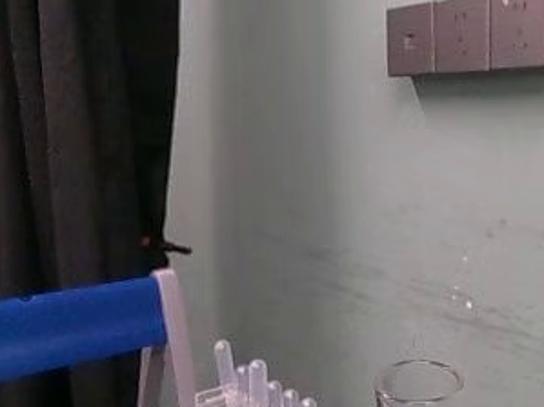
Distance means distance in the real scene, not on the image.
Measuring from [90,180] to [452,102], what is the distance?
495 millimetres

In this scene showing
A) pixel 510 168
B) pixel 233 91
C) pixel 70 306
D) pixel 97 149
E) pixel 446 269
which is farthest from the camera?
pixel 233 91

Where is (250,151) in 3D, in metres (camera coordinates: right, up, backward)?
(-0.036, 0.093, -1.318)

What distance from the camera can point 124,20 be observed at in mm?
1214

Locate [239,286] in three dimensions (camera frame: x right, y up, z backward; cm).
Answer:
(-6.0, -16.0, -139.8)

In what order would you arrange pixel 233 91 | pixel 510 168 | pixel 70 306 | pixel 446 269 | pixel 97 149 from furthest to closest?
pixel 233 91 → pixel 97 149 → pixel 446 269 → pixel 510 168 → pixel 70 306

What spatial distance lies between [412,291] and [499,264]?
0.553ft

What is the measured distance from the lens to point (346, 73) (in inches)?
41.63

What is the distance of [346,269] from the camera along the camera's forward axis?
1098 millimetres

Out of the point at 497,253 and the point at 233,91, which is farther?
the point at 233,91

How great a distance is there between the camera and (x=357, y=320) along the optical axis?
42.74 inches

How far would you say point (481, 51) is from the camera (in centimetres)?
77.8

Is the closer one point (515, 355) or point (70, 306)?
point (70, 306)

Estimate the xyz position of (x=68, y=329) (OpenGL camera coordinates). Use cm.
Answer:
(-18.8, -11.9, -69.8)

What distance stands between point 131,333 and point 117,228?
34.4 cm

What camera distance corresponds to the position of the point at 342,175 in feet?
3.55

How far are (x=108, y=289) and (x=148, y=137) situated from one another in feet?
1.95

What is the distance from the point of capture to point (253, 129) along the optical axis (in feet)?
4.26

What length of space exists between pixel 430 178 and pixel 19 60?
609 millimetres

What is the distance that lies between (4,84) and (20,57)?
0.06 m

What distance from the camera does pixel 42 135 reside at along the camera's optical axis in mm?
1094

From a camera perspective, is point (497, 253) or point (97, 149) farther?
point (97, 149)

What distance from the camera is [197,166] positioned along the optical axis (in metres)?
1.51
